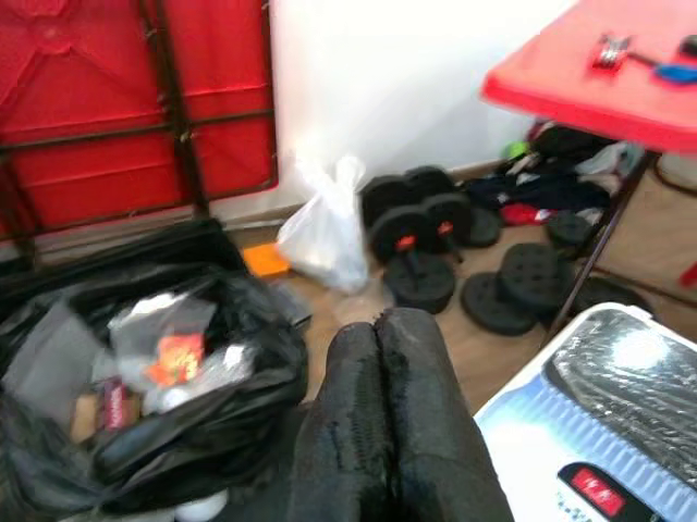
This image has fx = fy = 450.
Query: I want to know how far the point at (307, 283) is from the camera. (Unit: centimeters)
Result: 122.0 cm
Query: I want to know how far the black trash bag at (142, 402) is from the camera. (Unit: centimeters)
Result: 80.5 cm
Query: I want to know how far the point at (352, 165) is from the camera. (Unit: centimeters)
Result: 115.2 cm
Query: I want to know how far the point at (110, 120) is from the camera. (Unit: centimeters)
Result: 93.1 cm
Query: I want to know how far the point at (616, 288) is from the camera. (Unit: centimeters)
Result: 112.4 cm
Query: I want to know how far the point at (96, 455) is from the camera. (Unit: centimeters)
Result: 63.1 cm
